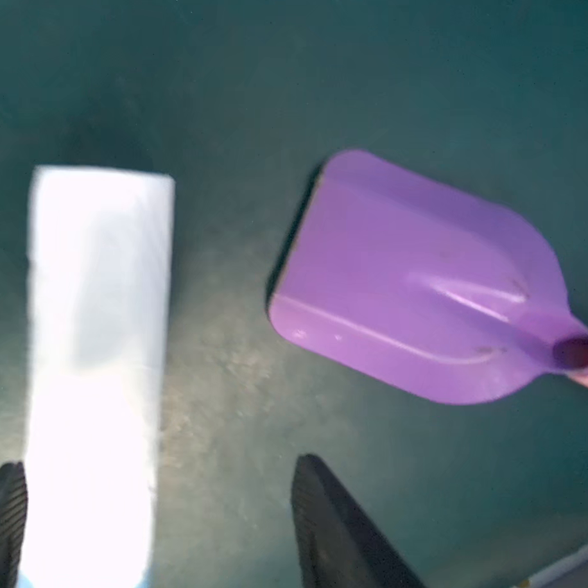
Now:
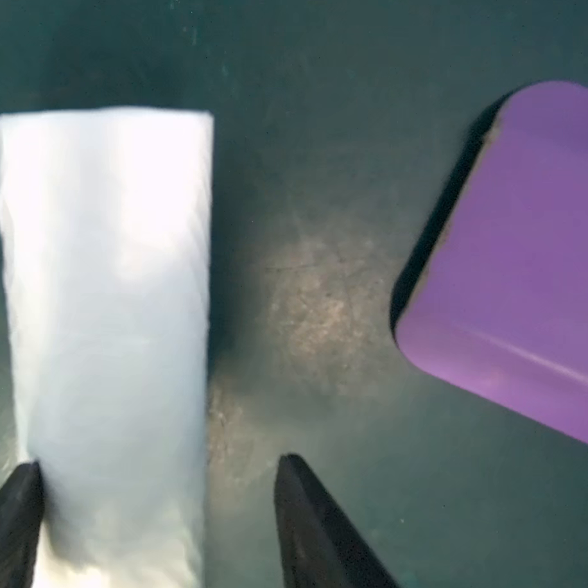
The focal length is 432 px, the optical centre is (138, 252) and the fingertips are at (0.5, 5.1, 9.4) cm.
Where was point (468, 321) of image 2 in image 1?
[312, 303]
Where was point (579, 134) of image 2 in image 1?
[368, 182]
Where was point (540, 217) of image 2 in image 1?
[348, 232]
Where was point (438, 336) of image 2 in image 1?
[295, 314]
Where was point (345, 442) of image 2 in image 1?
[240, 397]
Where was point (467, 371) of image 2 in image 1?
[314, 338]
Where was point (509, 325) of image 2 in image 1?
[333, 302]
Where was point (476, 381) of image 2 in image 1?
[320, 345]
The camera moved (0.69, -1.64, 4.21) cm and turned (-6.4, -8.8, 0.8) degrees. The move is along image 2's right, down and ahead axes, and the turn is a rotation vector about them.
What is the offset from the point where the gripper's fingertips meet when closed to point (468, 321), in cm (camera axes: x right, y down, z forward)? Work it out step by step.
Match in image 1: (312, 303)
Lens distortion: small
Corrected for the turn = (312, 303) rotated by (6.4, 8.8, -0.8) degrees = (394, 253)
Disparity in x = 394 − 468 = -74 px
Pixels from centre = 394 − 138 = 256 px
Depth = (focal length × move right − pixels from centre × move ahead) ÷ disparity = (432 × 0.69 − 256 × 4.21) ÷ (-74) = (298.08 − 1077.76) ÷ (-74) = -779.68 ÷ (-74) = 10.5 cm
Right of the camera = (x − centre x) × depth ÷ focal length = (468 − 138) × 10.5 ÷ 432 = 8.0 cm
Down from the camera = (y − centre y) × depth ÷ focal length = (321 − 252) × 10.5 ÷ 432 = 1.7 cm
From the fingertips = (right, down, depth) − fingertips = (8.0, 1.7, 10.5) − (0.5, 5.1, 9.4) = (7.5, -3.4, 1.1) cm
Between the fingers? no
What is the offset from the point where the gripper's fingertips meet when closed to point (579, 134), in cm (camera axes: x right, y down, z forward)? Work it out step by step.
Match in image 1: (368, 182)
Lens distortion: small
Corrected for the turn = (368, 182) rotated by (6.4, 8.8, -0.8) degrees = (468, 117)
Disparity in x = 468 − 579 = -111 px
Pixels from centre = 468 − 138 = 330 px
Depth = (focal length × move right − pixels from centre × move ahead) ÷ disparity = (432 × 0.69 − 330 × 4.21) ÷ (-111) = (298.08 − 1389.3) ÷ (-111) = -1091.22 ÷ (-111) = 9.8 cm
Right of the camera ≈ 10.1 cm
Down from the camera ≈ -2.5 cm
From the fingertips = (right, down, depth) − fingertips = (10.1, -2.5, 9.8) − (0.5, 5.1, 9.4) = (9.6, -7.6, 0.4) cm
Between the fingers? no
